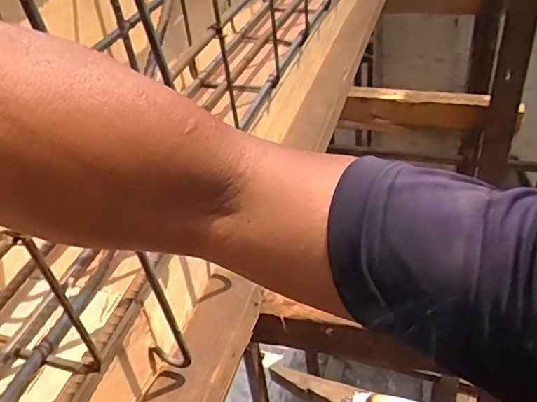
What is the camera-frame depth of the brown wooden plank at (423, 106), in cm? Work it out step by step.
Opposite edges: (344, 104), (486, 113)
Real size parallel to the image plane ≈ 30.8 cm
Size in the image = sqrt((486 - 344)^2 + (113 - 104)^2) = 142 px
Focal length ≈ 550 px
Distance from the camera = focal length * real size / size in the image = 550 * 30.8 / 142 = 119.3 cm
